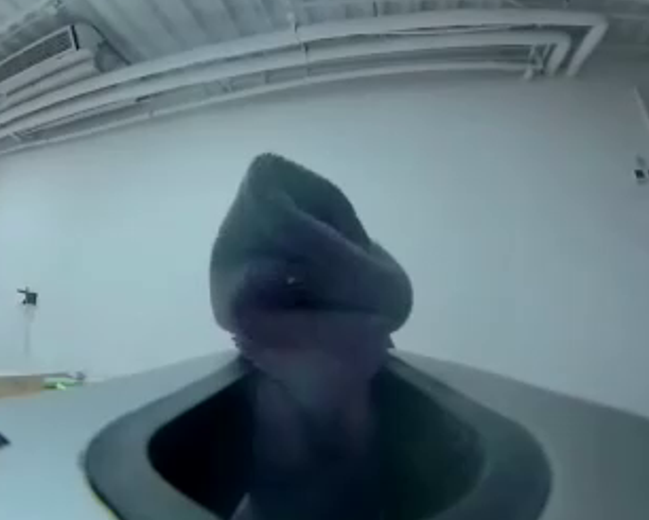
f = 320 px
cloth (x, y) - (308, 283)
